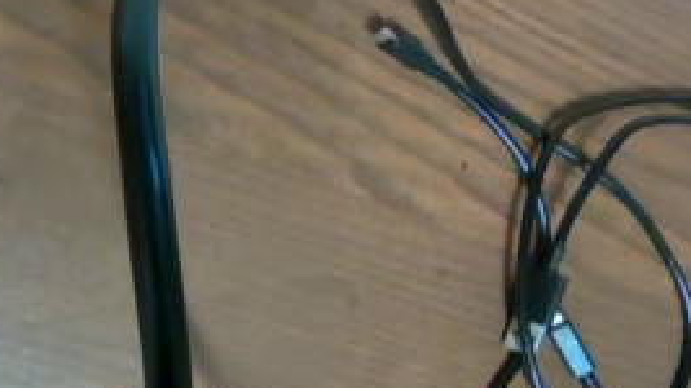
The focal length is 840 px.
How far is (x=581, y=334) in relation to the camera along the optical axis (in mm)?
365

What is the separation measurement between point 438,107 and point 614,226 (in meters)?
0.096

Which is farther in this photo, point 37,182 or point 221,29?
point 221,29

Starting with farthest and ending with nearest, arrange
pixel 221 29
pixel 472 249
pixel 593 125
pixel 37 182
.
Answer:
pixel 593 125
pixel 472 249
pixel 221 29
pixel 37 182

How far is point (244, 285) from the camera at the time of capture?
293 mm

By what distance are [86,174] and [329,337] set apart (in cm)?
10.6

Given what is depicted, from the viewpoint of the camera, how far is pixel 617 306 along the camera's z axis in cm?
37.4

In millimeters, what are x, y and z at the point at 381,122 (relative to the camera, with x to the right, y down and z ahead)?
(12, -27, 319)

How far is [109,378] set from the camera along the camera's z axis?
0.270m

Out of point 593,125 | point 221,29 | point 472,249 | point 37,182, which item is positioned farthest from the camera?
point 593,125

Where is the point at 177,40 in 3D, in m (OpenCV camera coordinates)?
(-0.057, -0.052, 0.280)

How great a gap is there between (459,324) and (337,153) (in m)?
0.082

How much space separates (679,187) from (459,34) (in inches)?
4.91

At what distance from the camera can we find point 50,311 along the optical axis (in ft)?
0.853

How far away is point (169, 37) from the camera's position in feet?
0.913

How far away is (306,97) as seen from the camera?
0.997 feet

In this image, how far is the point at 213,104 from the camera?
0.940ft

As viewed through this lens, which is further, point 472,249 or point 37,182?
point 472,249

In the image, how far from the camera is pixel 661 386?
38.6 cm

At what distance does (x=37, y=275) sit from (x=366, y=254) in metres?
0.120

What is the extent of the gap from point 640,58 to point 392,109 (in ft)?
0.403

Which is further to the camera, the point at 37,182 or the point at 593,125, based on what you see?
the point at 593,125

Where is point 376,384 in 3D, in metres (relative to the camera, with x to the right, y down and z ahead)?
(0.009, 0.069, 0.319)
